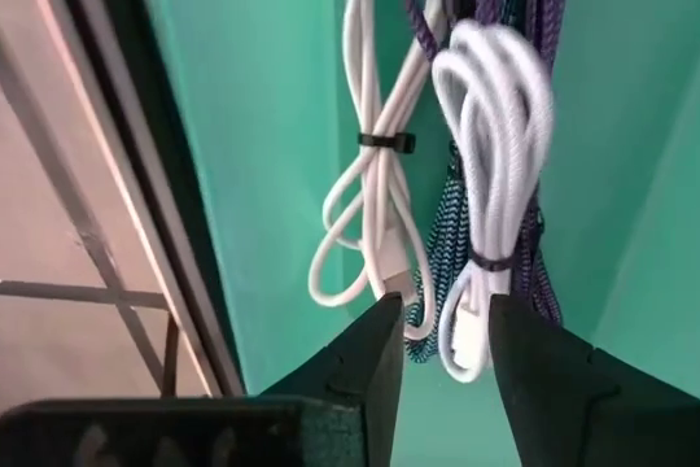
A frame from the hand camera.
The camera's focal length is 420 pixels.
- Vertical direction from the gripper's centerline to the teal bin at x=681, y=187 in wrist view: Up.
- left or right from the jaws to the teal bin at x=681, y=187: Right.
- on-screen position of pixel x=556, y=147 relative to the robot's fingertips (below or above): Above.
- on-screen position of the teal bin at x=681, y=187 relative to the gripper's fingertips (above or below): Above.
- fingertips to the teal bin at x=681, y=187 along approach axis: 2.8 cm.
